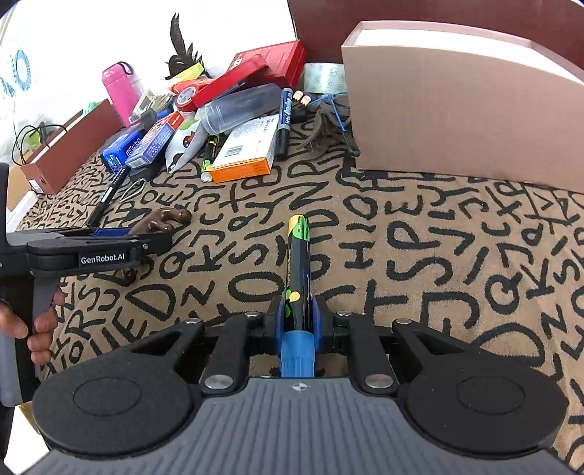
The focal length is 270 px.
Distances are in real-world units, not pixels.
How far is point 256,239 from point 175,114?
25.2cm

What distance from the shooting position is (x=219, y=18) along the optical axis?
1.294 feet

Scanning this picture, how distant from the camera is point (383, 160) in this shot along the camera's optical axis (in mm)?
237

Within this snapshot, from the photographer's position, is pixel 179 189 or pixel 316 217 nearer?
pixel 316 217

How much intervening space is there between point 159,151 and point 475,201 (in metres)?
0.38

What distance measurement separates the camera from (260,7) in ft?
1.21

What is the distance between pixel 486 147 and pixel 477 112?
0.119ft

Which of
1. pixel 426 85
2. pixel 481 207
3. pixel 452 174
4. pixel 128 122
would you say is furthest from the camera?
pixel 128 122

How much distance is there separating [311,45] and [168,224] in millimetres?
391

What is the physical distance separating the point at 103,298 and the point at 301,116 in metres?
0.32

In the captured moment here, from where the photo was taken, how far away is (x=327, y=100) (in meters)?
0.31

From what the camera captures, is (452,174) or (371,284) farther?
(452,174)

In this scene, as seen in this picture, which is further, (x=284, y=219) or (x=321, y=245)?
(x=284, y=219)

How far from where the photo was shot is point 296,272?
14.7 cm

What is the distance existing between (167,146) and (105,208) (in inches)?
4.92

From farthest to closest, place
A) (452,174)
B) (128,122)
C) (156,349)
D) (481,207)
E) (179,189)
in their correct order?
1. (128,122)
2. (179,189)
3. (452,174)
4. (481,207)
5. (156,349)

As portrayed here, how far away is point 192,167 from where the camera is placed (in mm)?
327

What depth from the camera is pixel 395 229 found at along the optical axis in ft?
0.64

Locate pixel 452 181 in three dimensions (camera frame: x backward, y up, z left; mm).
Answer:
(-218, 51, -139)

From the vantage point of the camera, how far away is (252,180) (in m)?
0.28

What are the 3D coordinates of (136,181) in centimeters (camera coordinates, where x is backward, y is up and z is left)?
(-33.0, 7.9, 23.1)

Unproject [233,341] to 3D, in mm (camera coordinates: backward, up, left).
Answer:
(-76, -31, 20)

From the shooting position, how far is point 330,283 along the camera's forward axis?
0.580 ft
